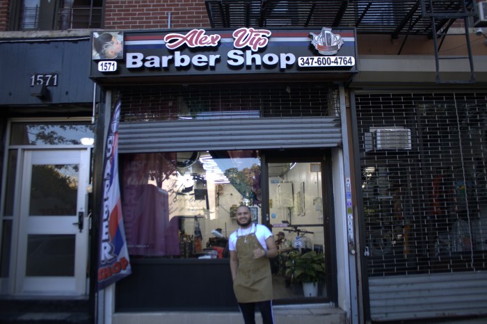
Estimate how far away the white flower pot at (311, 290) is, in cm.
513.7
